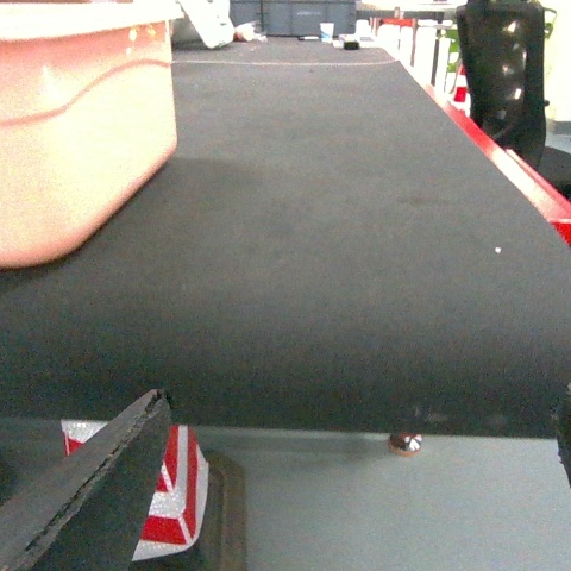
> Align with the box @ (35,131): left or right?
left
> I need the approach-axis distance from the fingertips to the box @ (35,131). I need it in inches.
7.9
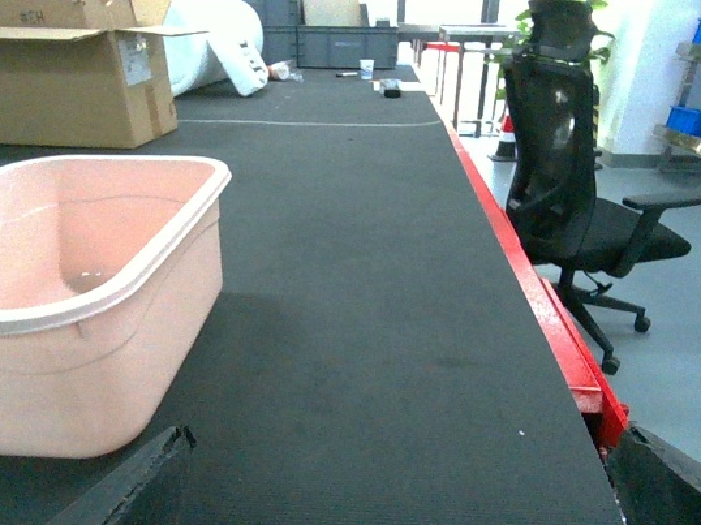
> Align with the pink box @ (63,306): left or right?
left
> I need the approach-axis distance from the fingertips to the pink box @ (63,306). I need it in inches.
6.8
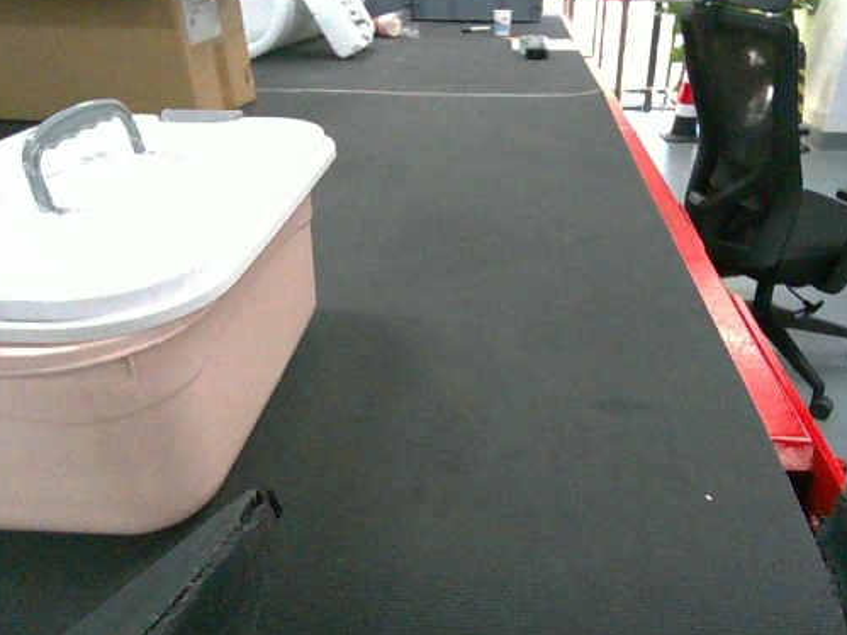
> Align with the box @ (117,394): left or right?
left
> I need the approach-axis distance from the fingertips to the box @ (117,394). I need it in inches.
7.0
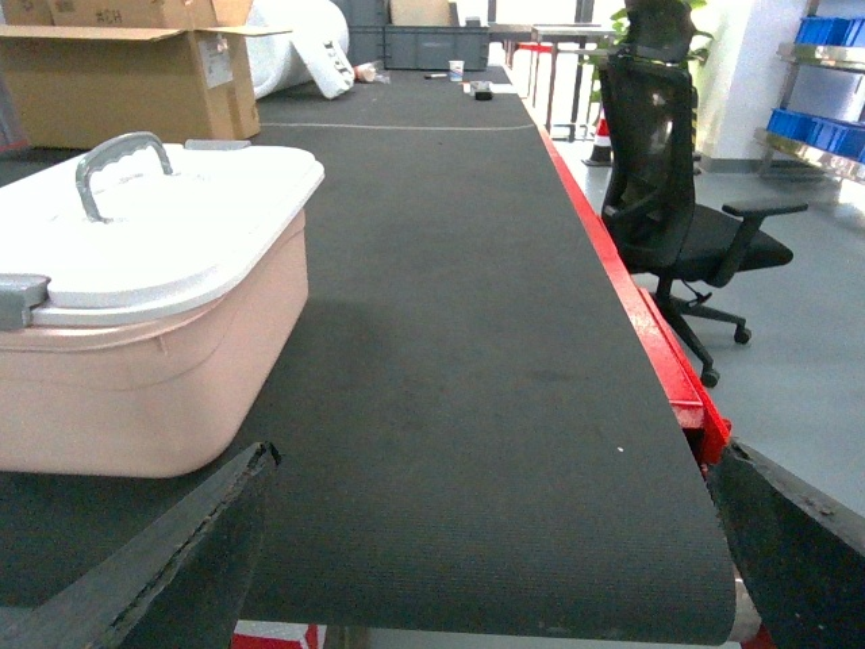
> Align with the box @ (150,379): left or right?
left
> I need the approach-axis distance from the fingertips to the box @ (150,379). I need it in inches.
7.1
